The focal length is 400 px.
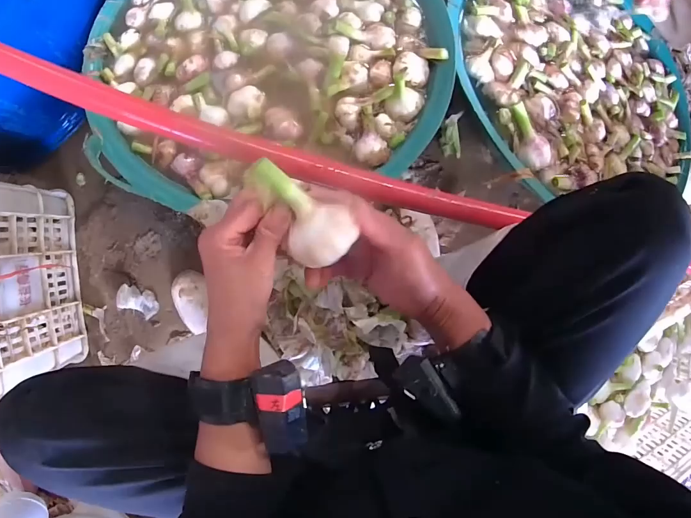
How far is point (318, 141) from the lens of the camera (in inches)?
19.62

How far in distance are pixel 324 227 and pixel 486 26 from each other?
0.471m

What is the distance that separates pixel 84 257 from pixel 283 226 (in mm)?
539

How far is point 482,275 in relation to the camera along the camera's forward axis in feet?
1.210

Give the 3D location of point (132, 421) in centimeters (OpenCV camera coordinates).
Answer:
(-19.6, 16.0, 31.5)

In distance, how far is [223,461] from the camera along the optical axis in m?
0.275

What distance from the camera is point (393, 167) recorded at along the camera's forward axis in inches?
19.31

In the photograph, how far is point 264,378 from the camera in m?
0.261

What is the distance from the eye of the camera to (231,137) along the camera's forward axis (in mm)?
347

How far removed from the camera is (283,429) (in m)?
0.268

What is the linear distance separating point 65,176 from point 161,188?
1.119ft

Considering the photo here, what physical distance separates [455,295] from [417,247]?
0.053 metres

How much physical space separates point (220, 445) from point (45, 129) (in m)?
0.646

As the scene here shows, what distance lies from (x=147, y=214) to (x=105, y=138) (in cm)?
18.8

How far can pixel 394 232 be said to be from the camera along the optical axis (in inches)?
11.23

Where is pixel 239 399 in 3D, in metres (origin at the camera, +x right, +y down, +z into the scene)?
(-0.077, 0.107, 0.277)

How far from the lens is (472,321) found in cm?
30.3

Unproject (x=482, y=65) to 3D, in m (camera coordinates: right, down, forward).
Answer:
(0.215, -0.280, 0.510)
